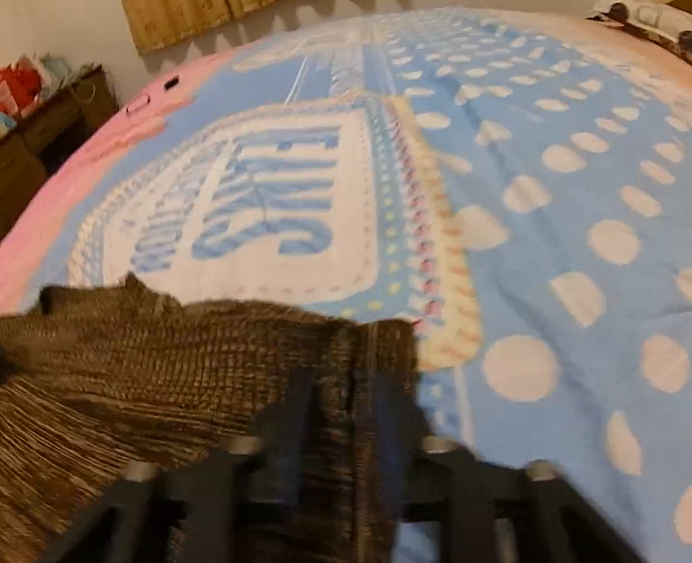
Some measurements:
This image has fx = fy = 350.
Which one's further back, the spot at (372,132) or the spot at (315,26)?
the spot at (315,26)
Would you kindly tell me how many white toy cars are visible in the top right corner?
There is one white toy car visible in the top right corner.
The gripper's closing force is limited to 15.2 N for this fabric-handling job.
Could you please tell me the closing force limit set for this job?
15.2 N
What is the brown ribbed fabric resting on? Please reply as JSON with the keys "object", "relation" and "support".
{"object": "brown ribbed fabric", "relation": "on", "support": "bed"}
Answer this for the image: the bed located at (575,221) closer to the camera than the spot located at (131,381)?
nope
Distance of the spot at (504,417) from the lens in inches?
4.5 in
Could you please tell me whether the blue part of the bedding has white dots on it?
Yes, the blue part of the bedding has white dots on it.
If I'm looking through this camera, how far away is the spot at (239,343) in inches?
5.3 in
